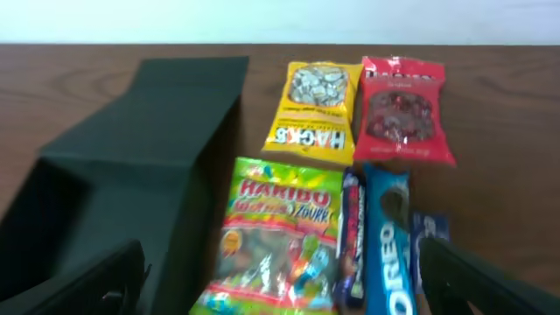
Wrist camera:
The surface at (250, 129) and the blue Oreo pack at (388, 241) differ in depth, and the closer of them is the blue Oreo pack at (388, 241).
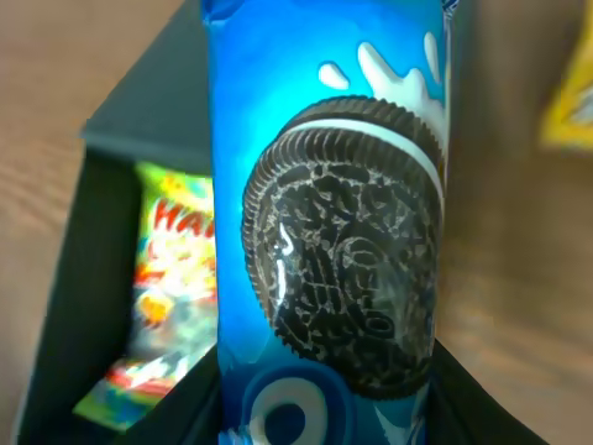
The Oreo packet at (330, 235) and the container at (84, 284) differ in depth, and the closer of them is the Oreo packet.
